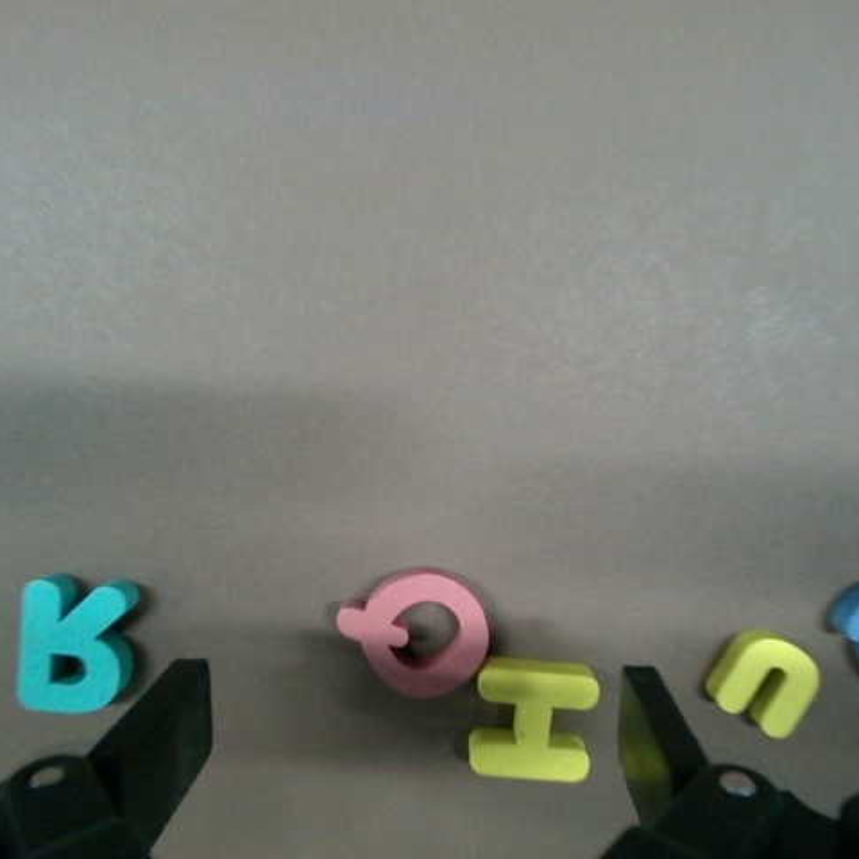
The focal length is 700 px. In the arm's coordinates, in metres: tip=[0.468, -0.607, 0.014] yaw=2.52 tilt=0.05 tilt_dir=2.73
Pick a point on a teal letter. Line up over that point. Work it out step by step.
Teal letter: at (63, 630)
Where the gripper would land: (417, 678)
Gap right in the image ≈ -0.088 m
Gap up in the image ≈ 0.016 m
Image right, in the arm's axes = (cos(yaw), sin(yaw)) = (cos(2.52), sin(2.52)) = (-0.813, 0.582)
Image up, in the arm's axes = (-sin(yaw), cos(yaw)) = (-0.582, -0.813)
Move = gap right × image right + gap up × image up = -0.088 × (-0.813, 0.582) + 0.016 × (-0.582, -0.813) = (0.062, -0.064) m
Target = tip + move = (0.468, -0.607) + (0.062, -0.064) = (0.530, -0.671) m
Distance to move = √(0.062² + (-0.064)²) = 0.089 m
Lined up already (within 0.02 m)? 0.089 ≥ 0.02, so no
